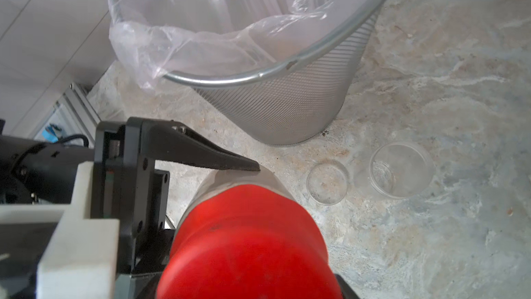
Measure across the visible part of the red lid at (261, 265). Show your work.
Actual span ~ 5.2 cm
Edge pixels: (167, 265), (328, 265)
Span in pixels = 328 - 167 = 161 px
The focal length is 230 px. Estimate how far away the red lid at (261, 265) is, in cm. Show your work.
Distance from the camera = focal length * actual span / span in pixels = 230 * 5.2 / 161 = 7.4 cm
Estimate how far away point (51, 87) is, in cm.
62.5
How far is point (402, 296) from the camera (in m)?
0.335
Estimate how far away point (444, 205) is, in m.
0.339
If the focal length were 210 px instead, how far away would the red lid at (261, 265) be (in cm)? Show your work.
Distance from the camera = focal length * actual span / span in pixels = 210 * 5.2 / 161 = 6.8 cm
